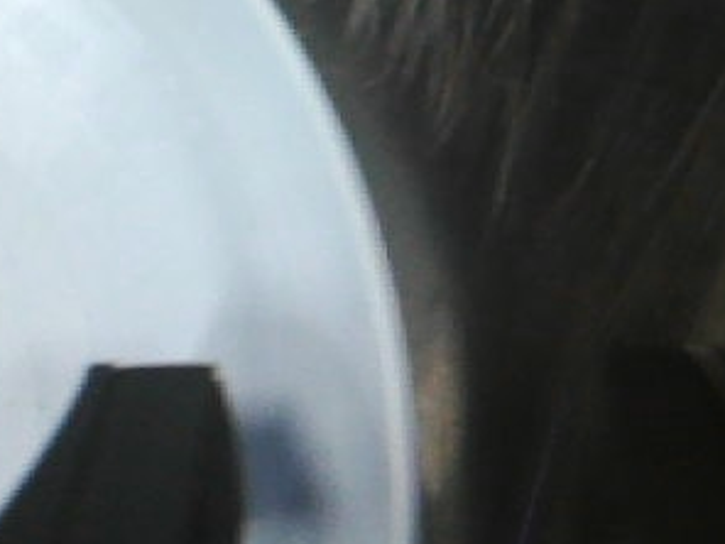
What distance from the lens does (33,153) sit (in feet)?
0.486

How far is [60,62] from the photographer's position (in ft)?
0.488

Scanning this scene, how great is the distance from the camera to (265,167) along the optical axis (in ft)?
0.467

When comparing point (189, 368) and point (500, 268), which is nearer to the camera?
point (189, 368)

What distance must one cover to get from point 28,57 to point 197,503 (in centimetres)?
7.8

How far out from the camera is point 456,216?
0.462 feet

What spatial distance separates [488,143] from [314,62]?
2.3 cm

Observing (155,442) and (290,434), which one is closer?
(155,442)

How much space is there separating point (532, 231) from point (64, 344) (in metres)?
0.056

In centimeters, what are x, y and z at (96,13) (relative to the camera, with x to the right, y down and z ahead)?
(-3.3, -3.2, 14.8)

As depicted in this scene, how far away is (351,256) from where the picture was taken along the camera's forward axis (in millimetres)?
140

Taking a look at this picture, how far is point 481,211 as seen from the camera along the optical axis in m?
0.140

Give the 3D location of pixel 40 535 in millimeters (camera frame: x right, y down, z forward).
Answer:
(-23, 18, 91)

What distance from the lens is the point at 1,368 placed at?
0.146 m

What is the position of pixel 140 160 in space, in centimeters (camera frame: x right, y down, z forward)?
(-2.6, -1.3, 14.5)

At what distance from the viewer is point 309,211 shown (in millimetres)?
141

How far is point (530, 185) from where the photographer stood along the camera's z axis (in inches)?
5.49

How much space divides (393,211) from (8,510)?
62 millimetres

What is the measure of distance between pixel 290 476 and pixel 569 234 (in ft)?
0.136

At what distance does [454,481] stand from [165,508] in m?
0.054

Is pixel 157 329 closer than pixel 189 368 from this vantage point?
No
